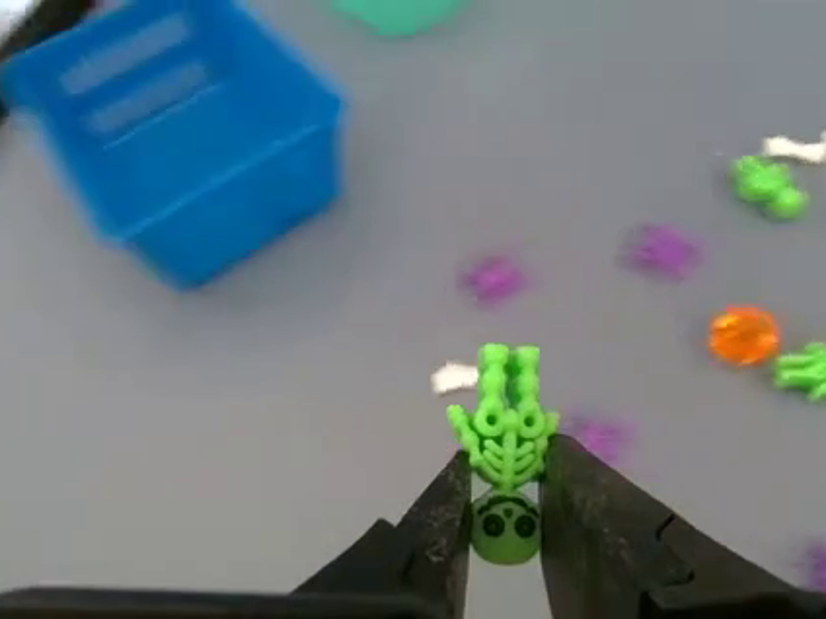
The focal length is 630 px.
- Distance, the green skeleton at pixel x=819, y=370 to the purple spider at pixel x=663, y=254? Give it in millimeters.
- About 78 mm.
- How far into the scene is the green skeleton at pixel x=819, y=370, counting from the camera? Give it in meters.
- Approximately 0.23 m.
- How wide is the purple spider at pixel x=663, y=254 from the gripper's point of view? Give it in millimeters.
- About 28 mm.
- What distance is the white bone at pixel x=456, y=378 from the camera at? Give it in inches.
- The white bone at pixel x=456, y=378 sits about 10 in away.
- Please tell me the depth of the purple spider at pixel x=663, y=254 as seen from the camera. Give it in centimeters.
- Close to 27 cm.
